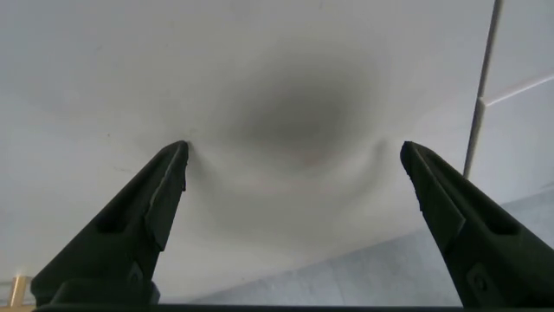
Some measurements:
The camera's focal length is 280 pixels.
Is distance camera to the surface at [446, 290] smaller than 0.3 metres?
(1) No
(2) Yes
1
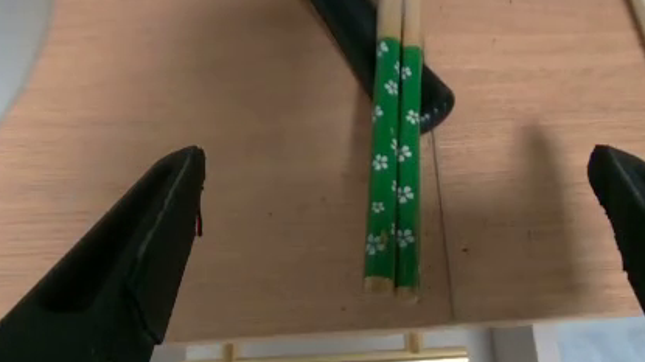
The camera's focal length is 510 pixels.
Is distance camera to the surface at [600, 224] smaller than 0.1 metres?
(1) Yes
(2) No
2
